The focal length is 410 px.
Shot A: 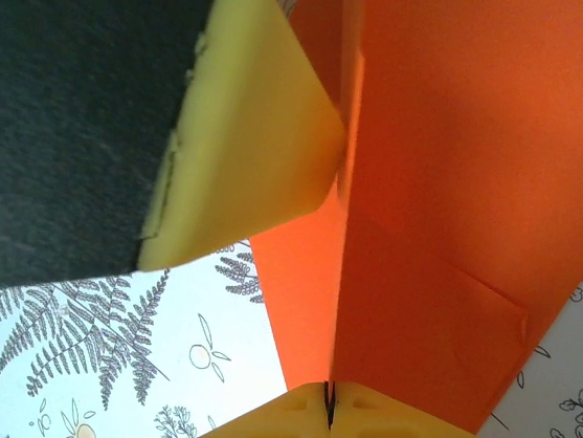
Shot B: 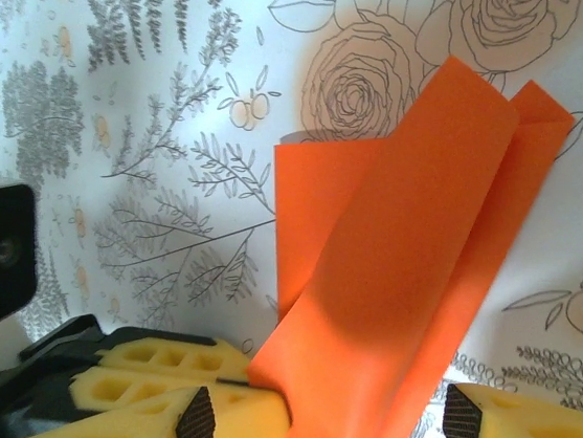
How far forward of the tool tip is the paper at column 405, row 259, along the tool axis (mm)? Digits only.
15
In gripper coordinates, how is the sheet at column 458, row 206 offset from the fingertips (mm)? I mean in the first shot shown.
31 right, 39 up and 23 forward
